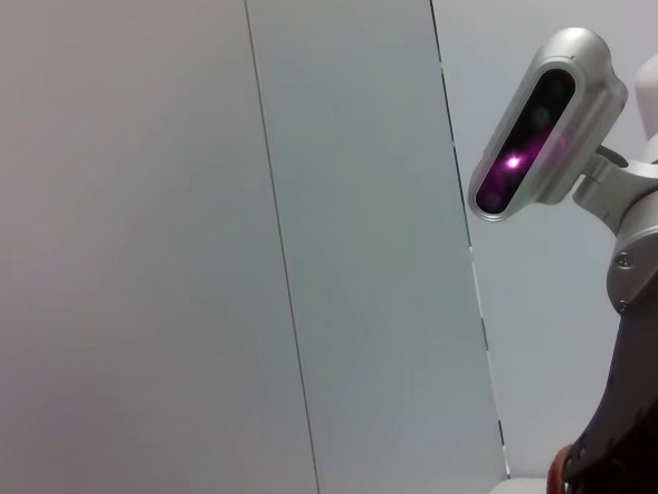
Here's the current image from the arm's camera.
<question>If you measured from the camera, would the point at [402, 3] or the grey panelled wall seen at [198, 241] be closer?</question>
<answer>The grey panelled wall seen at [198, 241].</answer>
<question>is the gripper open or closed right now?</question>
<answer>i can't tell, since no gripper fingers are clearly visible in the photo.</answer>
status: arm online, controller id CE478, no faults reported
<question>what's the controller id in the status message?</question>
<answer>it's CE478</answer>
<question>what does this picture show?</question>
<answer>a plain pale grey panelled surface with thin seams, and on the right a silver device with a dark face and a glowing purple-pink light, mounted on what looks like a robot arm.</answer>
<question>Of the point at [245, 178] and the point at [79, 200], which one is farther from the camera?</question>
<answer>The point at [245, 178].</answer>
